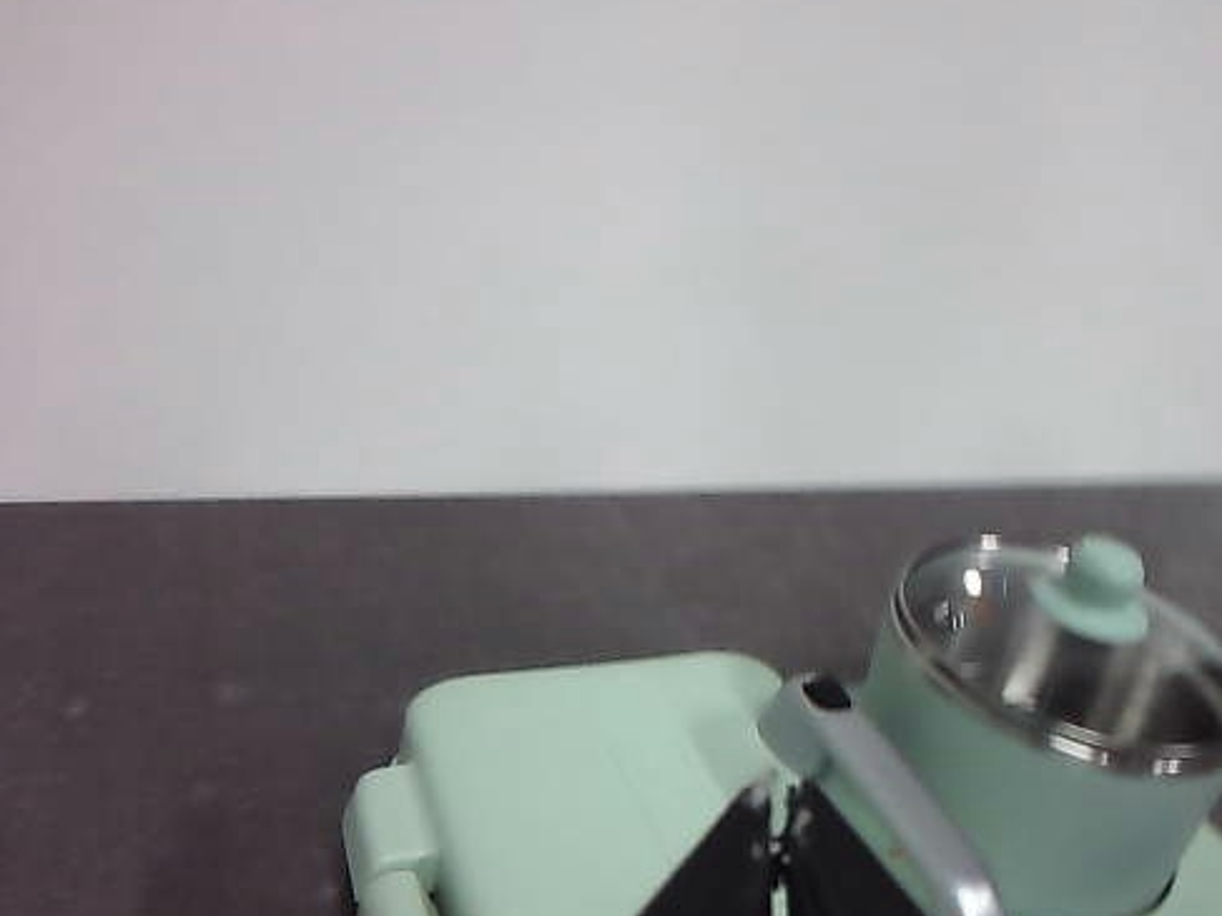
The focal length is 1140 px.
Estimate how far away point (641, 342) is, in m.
0.788
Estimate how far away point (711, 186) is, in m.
0.754
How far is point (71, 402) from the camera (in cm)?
64.4
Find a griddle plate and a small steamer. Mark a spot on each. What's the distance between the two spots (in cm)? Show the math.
Griddle plate: at (563, 824), depth ≈ 40.2 cm
Small steamer: at (1062, 776), depth ≈ 42.1 cm
Gap across the image ≈ 18.1 cm
Depth gap = 42.1 - 40.2 = 1.9 cm
Total distance = √(gap across the image² + depth gap²) = √(18.1² + 1.9²) = 18.2 cm
